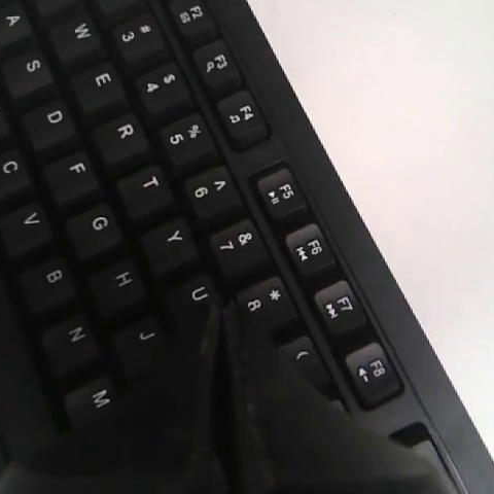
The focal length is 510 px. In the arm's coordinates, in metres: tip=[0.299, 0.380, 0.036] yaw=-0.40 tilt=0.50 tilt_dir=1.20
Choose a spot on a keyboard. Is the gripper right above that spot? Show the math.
Keyboard: at (108, 167)
Where the gripper would land: (219, 356)
Error right in the picture ≈ -0.036 m
Error up in the picture ≈ 0.057 m
Picture right, in the arm's axes = (cos(yaw), sin(yaw)) = (cos(-0.40), sin(-0.40)) = (0.921, -0.389)
Picture up, in the arm's axes = (-sin(yaw), cos(yaw)) = (0.389, 0.921)
Move = error right · picture right + error up · picture up = -0.036 · (0.921, -0.389) + 0.057 · (0.389, 0.921) = (-0.011, 0.067) m
Goal = tip + move = (0.299, 0.380) + (-0.011, 0.067) = (0.288, 0.447) m
Distance to move = √((-0.011)² + 0.067²) = 0.068 m
Lined up (within 0.02 m)? 0.068 ≥ 0.02, so no
